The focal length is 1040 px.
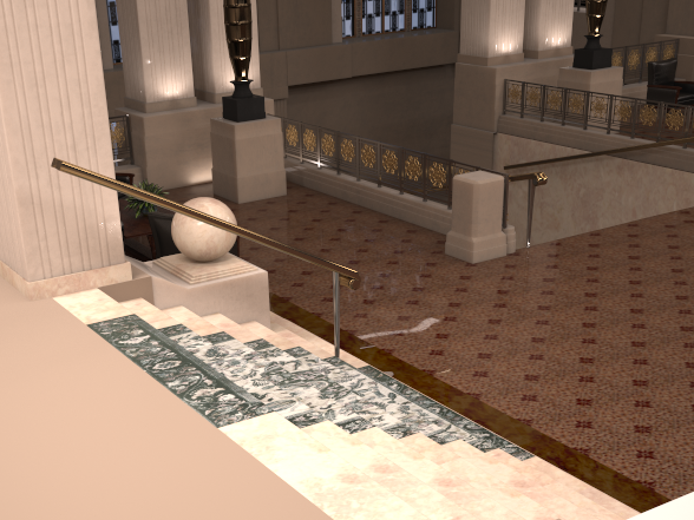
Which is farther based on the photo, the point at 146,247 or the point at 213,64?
the point at 213,64

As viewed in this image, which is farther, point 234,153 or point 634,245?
point 234,153

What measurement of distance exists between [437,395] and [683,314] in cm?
273

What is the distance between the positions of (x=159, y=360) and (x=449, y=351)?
10.5 feet

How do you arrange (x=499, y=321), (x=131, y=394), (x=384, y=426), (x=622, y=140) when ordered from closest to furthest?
(x=131, y=394) < (x=384, y=426) < (x=499, y=321) < (x=622, y=140)

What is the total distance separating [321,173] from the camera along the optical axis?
13665mm

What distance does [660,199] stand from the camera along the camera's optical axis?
14.6 m

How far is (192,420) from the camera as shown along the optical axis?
513 cm

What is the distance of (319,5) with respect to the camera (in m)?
22.9

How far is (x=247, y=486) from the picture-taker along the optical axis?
448 cm

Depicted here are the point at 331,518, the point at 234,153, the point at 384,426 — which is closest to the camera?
the point at 331,518

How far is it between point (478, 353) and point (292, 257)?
10.4ft

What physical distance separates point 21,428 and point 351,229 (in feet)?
23.7

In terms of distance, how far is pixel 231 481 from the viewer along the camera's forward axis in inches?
178

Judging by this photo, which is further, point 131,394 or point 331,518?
point 131,394

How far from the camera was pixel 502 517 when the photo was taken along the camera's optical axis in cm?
470

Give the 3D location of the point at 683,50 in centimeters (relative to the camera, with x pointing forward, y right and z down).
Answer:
(1957, 589, -360)

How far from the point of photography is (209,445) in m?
4.87

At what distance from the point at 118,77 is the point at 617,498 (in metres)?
16.1

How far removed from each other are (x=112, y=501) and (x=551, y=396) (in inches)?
161

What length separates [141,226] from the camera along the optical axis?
10.7 metres

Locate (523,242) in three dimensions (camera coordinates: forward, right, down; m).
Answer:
(16.97, 2.79, -0.25)

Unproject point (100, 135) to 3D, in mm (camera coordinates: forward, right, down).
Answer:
(6991, -1623, -815)
